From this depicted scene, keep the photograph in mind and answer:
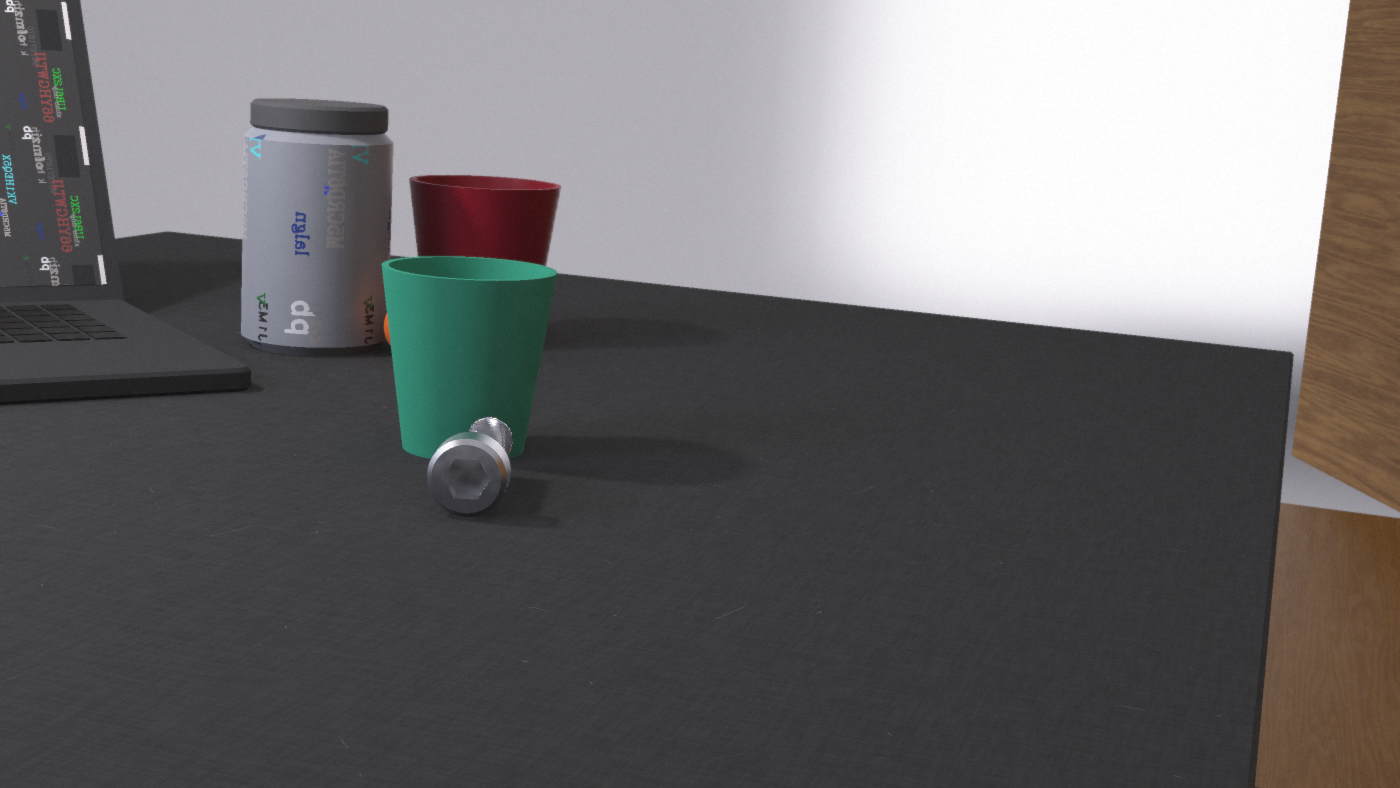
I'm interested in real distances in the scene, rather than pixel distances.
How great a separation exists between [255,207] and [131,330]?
3.70 inches

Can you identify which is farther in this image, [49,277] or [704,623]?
[49,277]

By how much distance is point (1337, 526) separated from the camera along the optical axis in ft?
15.422

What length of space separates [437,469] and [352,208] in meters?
0.338

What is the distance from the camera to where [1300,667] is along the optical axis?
357.2cm

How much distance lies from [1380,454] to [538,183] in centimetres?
436.3

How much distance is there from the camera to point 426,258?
833mm

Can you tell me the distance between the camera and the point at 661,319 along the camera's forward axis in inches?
48.19

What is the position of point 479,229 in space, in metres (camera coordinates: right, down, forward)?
(-0.126, -0.094, 1.049)

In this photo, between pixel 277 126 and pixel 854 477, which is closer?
pixel 854 477

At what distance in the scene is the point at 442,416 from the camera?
31.13 inches

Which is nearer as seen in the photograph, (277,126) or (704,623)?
(704,623)

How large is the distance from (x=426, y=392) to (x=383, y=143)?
27.1cm

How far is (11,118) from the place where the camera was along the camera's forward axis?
1.090 meters

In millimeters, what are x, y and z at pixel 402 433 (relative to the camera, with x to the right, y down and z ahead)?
(-131, 17, 811)

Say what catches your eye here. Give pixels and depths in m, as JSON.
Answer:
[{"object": "jar", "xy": [315, 226], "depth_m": 0.997}, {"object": "bolt", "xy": [472, 469], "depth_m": 0.711}]

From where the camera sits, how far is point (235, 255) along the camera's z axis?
140.3 centimetres

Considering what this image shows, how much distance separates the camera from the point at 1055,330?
128.6 cm
